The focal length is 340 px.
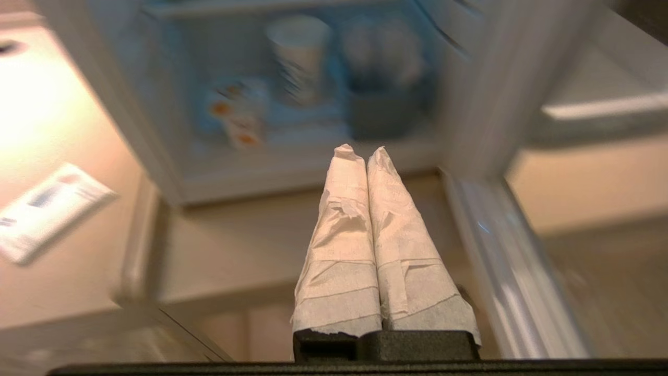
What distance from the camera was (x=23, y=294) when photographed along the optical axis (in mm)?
359

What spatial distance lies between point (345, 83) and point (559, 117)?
298 mm

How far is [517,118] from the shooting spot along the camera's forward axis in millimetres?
284

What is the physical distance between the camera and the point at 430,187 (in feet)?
1.45

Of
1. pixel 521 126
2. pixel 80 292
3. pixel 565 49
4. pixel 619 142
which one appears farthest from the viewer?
pixel 619 142

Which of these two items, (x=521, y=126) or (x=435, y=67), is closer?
(x=521, y=126)

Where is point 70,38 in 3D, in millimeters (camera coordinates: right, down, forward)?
(-191, -108, 243)

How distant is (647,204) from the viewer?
1.395 ft

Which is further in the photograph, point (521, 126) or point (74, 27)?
point (521, 126)

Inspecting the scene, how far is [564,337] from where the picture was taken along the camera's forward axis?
0.26m

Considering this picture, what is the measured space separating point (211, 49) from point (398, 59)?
10.60 inches

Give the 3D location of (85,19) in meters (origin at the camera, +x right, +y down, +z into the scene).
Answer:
(-0.177, -0.121, 0.239)

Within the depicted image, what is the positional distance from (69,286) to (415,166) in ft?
1.37

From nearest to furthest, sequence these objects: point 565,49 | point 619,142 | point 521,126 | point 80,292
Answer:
point 565,49 < point 521,126 < point 80,292 < point 619,142

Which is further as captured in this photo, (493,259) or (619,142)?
(619,142)

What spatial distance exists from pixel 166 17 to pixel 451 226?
38.7 centimetres

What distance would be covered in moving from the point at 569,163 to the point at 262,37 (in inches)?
18.04

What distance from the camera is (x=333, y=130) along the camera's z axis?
0.43 metres

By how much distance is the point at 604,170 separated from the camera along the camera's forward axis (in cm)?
45.9

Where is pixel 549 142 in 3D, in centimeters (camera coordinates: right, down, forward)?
(31.0, -6.6, 48.4)

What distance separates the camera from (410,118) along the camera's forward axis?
387 millimetres

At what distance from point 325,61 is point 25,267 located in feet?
1.38

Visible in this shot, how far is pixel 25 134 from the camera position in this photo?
1.694 feet
